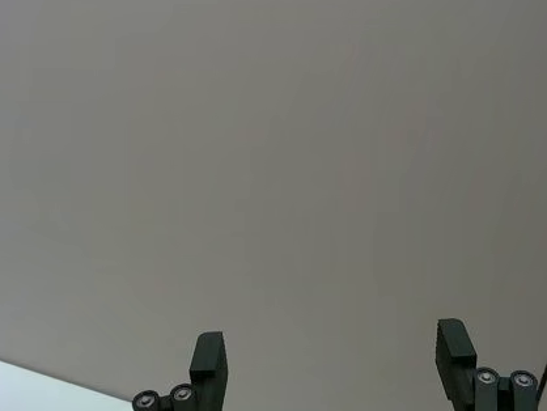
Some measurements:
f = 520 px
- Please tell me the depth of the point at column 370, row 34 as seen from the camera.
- 12.3in
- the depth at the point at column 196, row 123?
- 14.2in
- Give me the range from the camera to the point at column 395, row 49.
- 12.2in
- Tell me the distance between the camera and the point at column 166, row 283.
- 15.8in
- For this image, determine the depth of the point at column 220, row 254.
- 15.0in
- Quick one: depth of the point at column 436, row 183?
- 12.7in
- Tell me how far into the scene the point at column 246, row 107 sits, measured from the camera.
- 13.7in
